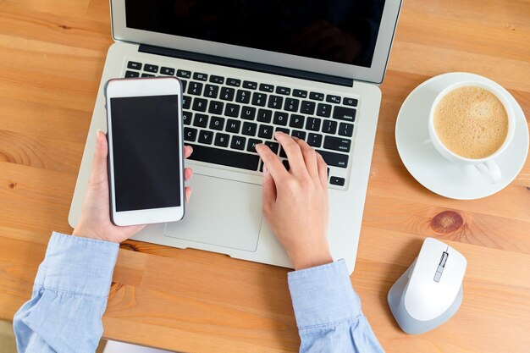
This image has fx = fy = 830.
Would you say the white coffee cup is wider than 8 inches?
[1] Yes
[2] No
2
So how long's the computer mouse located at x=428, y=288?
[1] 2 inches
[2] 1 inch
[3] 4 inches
3
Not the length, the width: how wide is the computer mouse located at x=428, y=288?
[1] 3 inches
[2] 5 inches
1
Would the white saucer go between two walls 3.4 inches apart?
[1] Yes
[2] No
2
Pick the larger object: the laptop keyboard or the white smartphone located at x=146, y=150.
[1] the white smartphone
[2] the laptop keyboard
2
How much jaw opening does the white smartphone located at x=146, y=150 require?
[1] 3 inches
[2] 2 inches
1
